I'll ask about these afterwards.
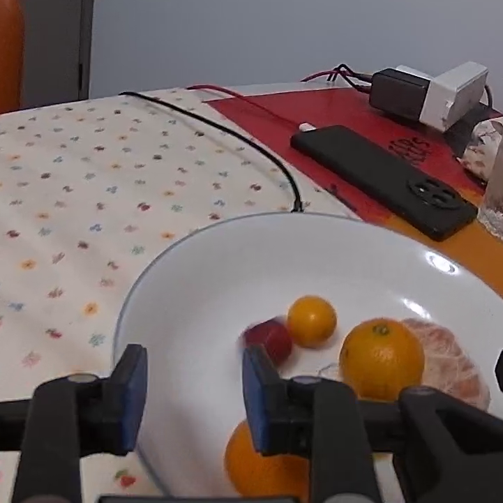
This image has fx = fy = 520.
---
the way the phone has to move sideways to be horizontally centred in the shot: left.
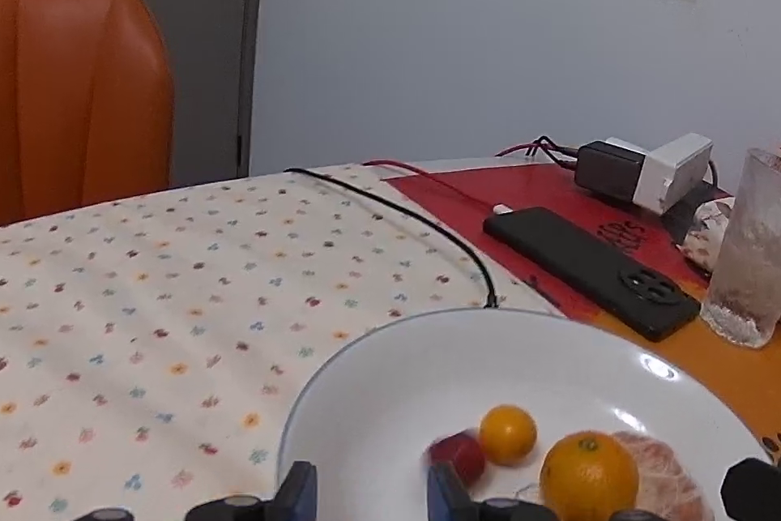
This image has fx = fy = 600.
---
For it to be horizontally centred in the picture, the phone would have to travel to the left.
